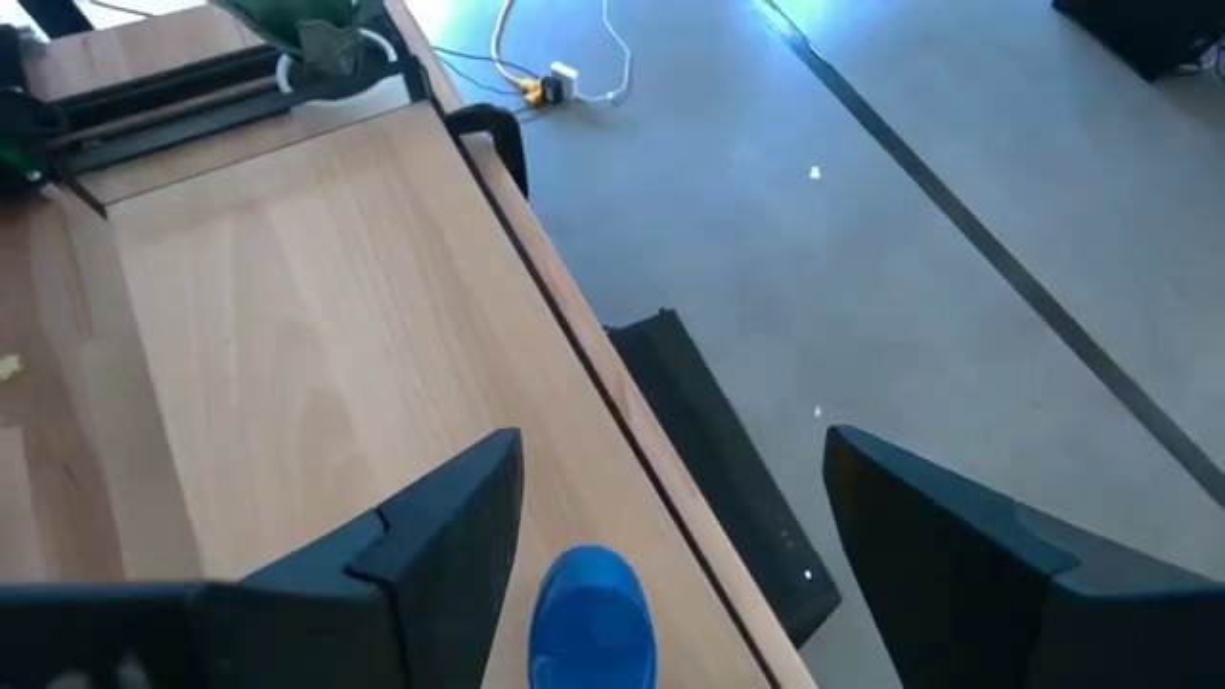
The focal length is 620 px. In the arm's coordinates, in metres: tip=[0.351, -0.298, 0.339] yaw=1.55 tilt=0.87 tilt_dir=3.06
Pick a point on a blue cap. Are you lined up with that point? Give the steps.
Blue cap: pixel (588, 613)
Spot straight below the gripper: (633, 567)
Gap right in the image ~ -0.016 m
Gap up in the image ~ -0.015 m
Image right, in the arm's axes = (cos(yaw), sin(yaw)) = (cos(1.55), sin(1.55)) = (0.021, 1.000)
Image up, in the arm's axes = (-sin(yaw), cos(yaw)) = (-1.000, 0.021)
Move = gap right * image right + gap up * image up = -0.016 * (0.021, 1.000) + (-0.015) * (-1.000, 0.021) = (0.015, -0.016) m
New position = tip + move = (0.351, -0.298) + (0.015, -0.016) = (0.366, -0.314) m
Distance to move = sqrt(0.015**2 + (-0.016)**2) = 0.022 m
Lined up (within 0.02 m)? 0.022 >= 0.02, so no
